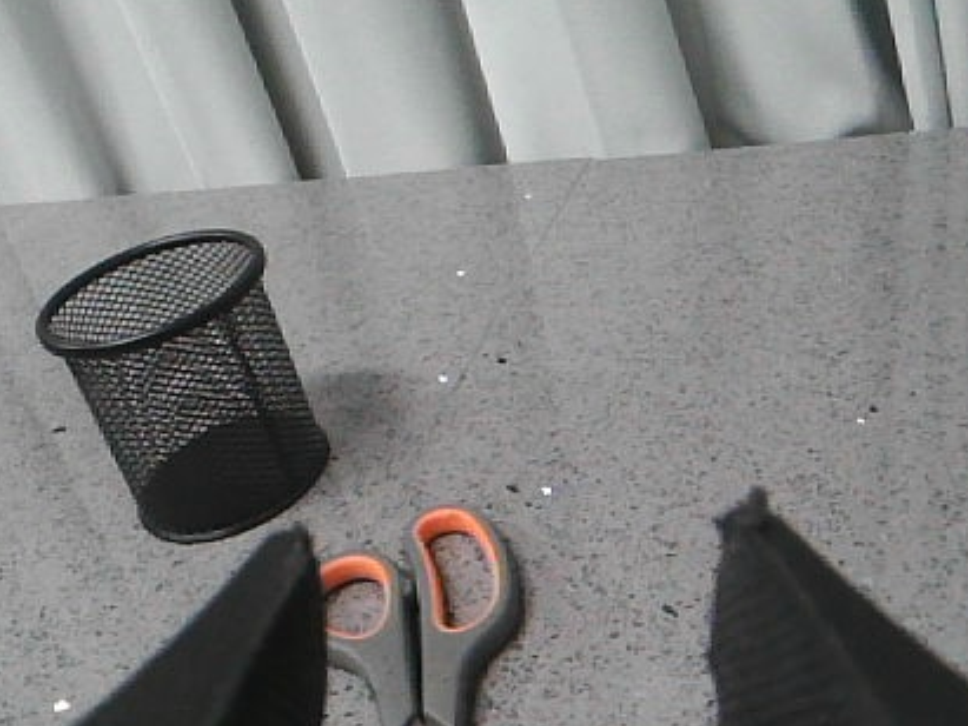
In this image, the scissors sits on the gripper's left.
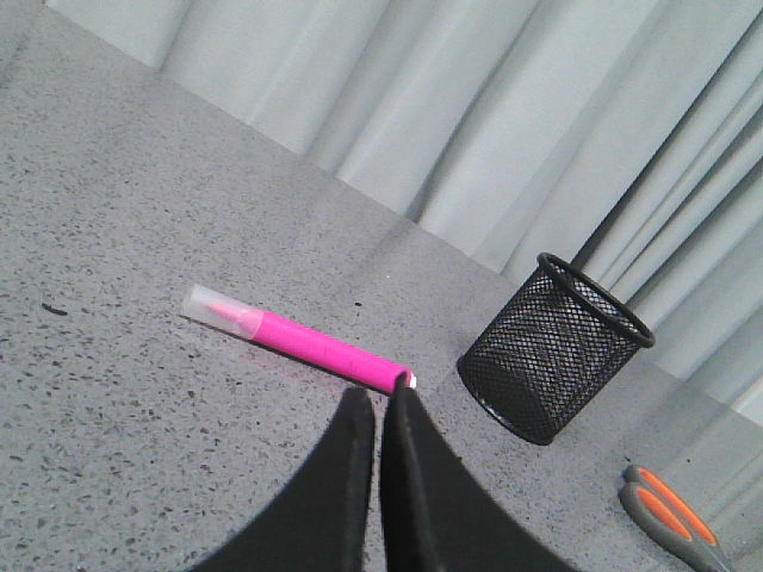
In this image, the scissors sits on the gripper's right.
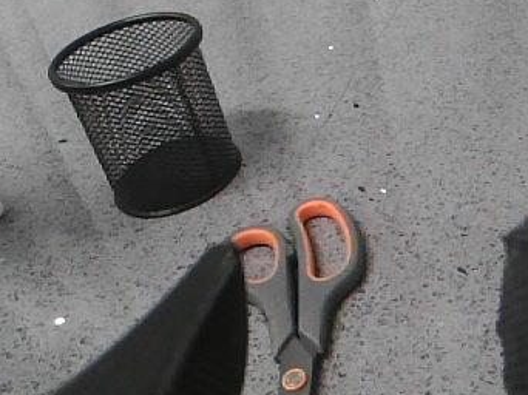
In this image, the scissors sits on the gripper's left.
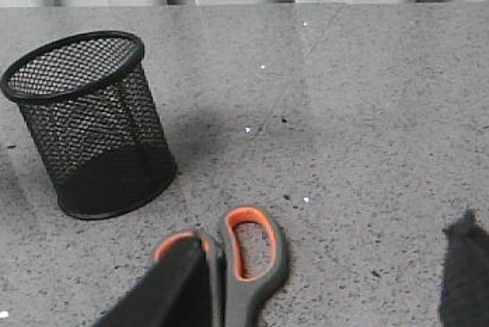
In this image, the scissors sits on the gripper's left.
